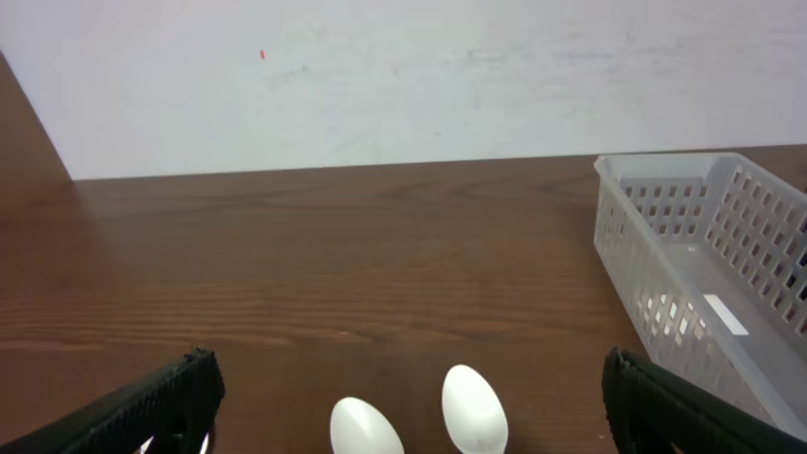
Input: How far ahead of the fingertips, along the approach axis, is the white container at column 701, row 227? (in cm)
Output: 28.1
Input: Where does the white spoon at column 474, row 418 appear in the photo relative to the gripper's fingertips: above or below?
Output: below
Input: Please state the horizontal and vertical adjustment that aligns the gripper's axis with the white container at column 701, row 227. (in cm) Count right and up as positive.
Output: (28.4, -10.0)
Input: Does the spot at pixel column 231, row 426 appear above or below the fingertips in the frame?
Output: below
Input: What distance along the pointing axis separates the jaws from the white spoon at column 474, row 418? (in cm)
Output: 10.3
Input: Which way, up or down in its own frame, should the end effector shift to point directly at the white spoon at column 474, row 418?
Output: down
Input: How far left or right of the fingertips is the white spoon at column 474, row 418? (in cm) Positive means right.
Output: 4.2
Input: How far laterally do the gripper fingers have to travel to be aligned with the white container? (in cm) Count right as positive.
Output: 28.4
